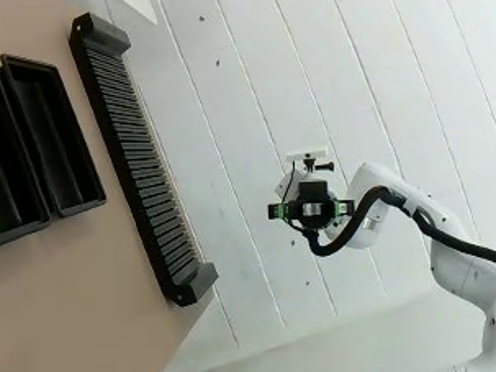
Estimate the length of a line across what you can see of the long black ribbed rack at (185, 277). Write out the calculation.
True size ≈ 47.1 cm
Edge pixels: (87, 13), (195, 300)
Apparent size = √((195 − 87)² + (300 − 13)²) = 307 px
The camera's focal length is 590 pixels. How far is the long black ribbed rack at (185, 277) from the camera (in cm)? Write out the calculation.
Depth = focal length × true size ÷ apparent size = 590 × 47.1 ÷ 307 = 90.5 cm
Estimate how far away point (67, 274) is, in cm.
62.7
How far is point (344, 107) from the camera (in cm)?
197.8
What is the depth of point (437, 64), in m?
1.89
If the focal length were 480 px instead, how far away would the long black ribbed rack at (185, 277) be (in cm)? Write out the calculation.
Depth = focal length × true size ÷ apparent size = 480 × 47.1 ÷ 307 = 73.6 cm
